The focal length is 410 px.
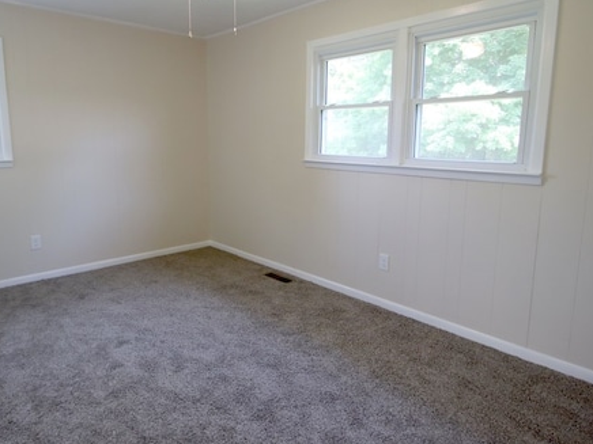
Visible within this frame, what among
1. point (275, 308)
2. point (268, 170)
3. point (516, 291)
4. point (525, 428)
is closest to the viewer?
point (525, 428)

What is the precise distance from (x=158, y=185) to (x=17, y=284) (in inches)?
62.9

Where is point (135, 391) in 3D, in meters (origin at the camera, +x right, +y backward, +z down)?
(-0.85, -2.14, 0.88)

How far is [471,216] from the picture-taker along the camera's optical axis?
8.68 ft

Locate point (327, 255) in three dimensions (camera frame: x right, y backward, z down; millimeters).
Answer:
(259, -3596, 291)

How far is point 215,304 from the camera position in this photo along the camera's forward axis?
127 inches

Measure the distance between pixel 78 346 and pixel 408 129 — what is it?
2.62 metres

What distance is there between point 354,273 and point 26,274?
2.92m

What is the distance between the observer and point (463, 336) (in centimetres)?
279

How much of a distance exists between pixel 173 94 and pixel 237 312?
8.40 ft

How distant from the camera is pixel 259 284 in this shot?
3.69 m

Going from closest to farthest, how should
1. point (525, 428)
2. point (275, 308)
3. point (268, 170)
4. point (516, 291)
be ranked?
point (525, 428)
point (516, 291)
point (275, 308)
point (268, 170)

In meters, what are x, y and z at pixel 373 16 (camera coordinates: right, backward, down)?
(0.56, -2.93, -1.51)

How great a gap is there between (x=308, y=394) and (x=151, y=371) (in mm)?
895

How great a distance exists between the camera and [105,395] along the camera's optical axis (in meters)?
2.09

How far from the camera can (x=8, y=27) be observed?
315 centimetres

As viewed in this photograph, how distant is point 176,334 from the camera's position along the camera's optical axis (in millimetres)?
2747

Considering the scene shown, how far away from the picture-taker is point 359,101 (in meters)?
3.23

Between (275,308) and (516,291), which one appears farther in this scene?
(275,308)

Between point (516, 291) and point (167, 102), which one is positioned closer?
point (516, 291)

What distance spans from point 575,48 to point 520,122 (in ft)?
1.48

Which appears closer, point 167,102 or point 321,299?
point 321,299

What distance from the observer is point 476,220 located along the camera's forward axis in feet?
8.62
